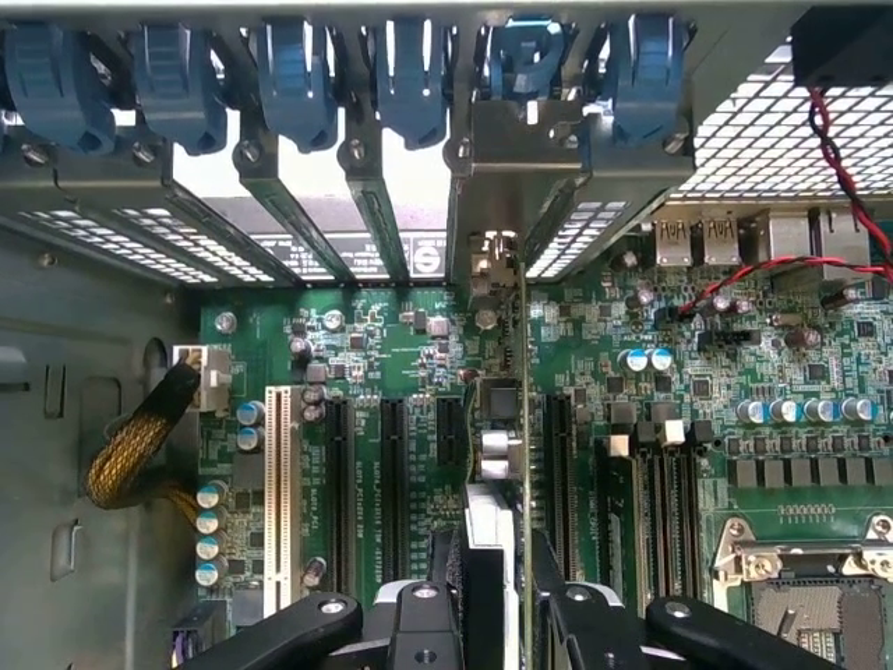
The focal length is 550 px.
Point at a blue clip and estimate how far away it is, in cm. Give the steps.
Location: (177, 90)
Opposite edges: (138, 99), (217, 81)
Size in pixels = √((217 - 138)² + (99 - 81)²) = 81 px
True size ≈ 1.3 cm
Depth = focal length · true size / size in pixels = 550 · 1.3 / 81 = 8.8 cm
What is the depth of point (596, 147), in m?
0.106
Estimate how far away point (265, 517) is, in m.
0.194
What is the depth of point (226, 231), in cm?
14.2
